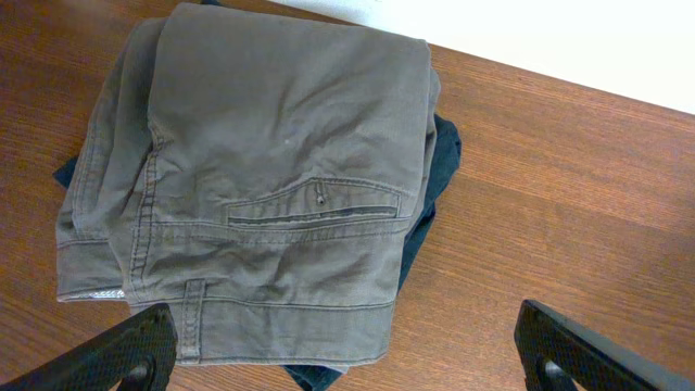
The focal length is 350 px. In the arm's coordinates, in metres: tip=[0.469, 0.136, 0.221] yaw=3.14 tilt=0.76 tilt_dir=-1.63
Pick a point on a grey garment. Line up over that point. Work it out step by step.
Grey garment: at (242, 206)
Going straight down, the gripper lands at: (334, 313)
Gap right in the image: about -0.068 m
Gap up in the image: about 0.074 m
Image right, in the arm's axes = (cos(yaw), sin(yaw)) = (cos(3.14), sin(3.14)) = (-1.000, 0.002)
Image up, in the arm's axes = (-sin(yaw), cos(yaw)) = (-0.002, -1.000)
Move = gap right * image right + gap up * image up = -0.068 * (-1.000, 0.002) + 0.074 * (-0.002, -1.000) = (0.068, -0.074) m
New position = tip + move = (0.469, 0.136) + (0.068, -0.074) = (0.537, 0.062) m
Length of the move = sqrt(0.068^2 + (-0.074)^2) = 0.100 m
Lined up before the move (within 0.02 m)? 0.100 >= 0.02, so no
